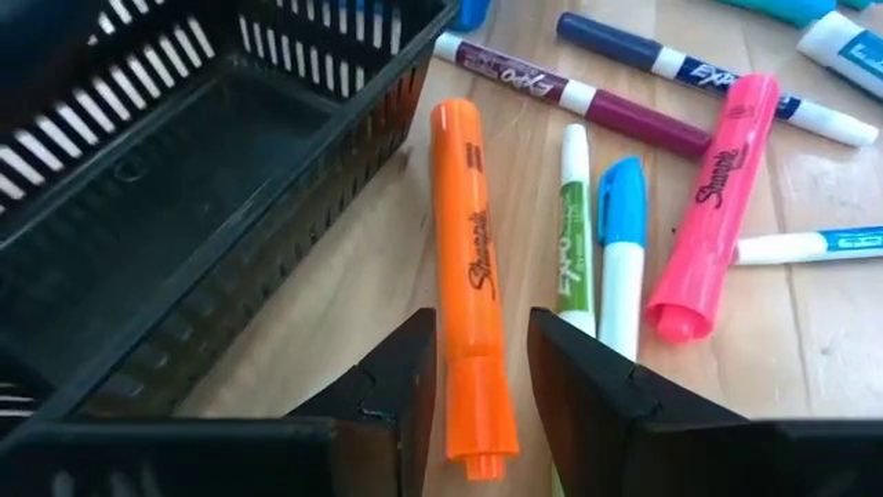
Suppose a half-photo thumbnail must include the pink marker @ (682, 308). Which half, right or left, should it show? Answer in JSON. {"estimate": "right"}
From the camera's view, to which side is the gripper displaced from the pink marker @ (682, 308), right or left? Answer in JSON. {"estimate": "left"}
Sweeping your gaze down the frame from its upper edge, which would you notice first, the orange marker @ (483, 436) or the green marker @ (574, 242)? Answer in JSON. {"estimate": "the green marker"}
